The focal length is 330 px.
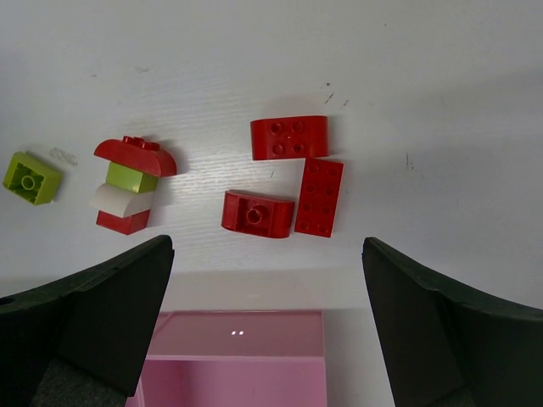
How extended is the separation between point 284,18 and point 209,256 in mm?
221

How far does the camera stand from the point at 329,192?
10.79 inches

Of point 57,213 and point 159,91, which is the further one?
point 57,213

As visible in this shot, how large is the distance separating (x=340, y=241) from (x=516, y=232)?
0.148 m

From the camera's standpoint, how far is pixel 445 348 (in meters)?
0.075

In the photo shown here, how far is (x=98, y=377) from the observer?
9.1cm

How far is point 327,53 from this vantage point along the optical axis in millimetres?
277

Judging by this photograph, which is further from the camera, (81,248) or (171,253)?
(81,248)

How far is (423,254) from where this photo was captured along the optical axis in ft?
0.956

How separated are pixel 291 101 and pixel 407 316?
226 millimetres

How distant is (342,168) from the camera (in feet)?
0.892

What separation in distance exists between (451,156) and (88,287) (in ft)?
0.914

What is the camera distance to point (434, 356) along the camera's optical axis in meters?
0.080

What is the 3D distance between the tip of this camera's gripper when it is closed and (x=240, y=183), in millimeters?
160

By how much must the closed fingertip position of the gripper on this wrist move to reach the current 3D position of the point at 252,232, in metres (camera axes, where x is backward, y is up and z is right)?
(-0.135, -0.008, -0.017)

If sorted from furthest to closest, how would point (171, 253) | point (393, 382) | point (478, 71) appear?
point (478, 71) > point (171, 253) > point (393, 382)

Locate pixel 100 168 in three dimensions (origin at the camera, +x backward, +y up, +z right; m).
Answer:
(-0.316, 0.031, -0.171)

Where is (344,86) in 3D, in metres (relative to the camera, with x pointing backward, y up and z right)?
(-0.280, 0.096, 0.055)

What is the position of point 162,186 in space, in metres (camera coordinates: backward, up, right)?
(-0.311, 0.014, -0.109)

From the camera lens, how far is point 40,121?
317 mm

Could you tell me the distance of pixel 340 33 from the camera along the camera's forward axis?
0.274m

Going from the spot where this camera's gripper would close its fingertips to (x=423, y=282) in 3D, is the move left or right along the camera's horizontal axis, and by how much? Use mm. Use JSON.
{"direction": "right", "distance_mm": 46}

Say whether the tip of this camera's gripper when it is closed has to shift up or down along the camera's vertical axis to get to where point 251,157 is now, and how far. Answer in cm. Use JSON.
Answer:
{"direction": "up", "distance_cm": 5.8}

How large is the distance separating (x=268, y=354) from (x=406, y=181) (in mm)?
179

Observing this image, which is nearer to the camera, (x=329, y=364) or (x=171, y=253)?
(x=171, y=253)

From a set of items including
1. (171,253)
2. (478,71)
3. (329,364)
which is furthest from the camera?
(329,364)

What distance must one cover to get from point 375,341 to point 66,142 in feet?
1.143
